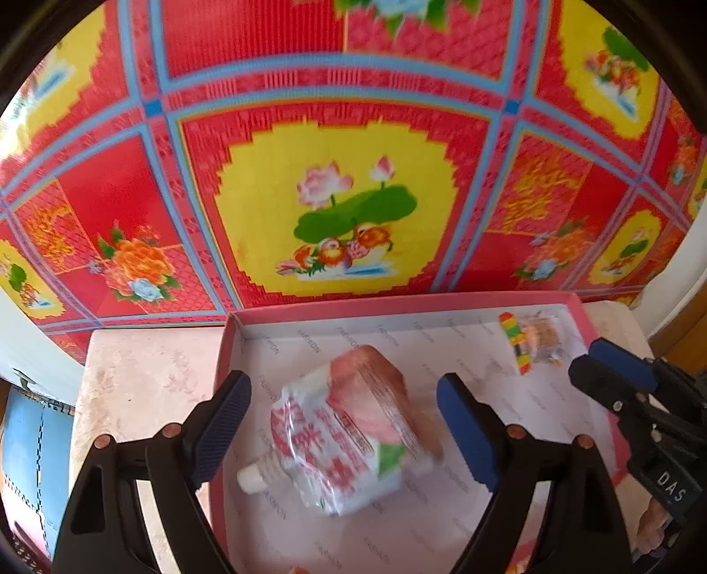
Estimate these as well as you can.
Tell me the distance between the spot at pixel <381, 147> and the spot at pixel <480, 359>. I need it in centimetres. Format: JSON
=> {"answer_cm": 15.4}
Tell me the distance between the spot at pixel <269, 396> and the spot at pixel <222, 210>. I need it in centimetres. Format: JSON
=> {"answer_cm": 11.0}
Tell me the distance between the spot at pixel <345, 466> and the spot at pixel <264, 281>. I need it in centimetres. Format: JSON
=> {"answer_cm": 11.1}
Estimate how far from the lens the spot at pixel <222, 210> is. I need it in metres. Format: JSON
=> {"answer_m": 0.112}
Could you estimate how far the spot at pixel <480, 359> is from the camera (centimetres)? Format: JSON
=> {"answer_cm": 17.4}
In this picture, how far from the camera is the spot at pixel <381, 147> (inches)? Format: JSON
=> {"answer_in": 3.8}
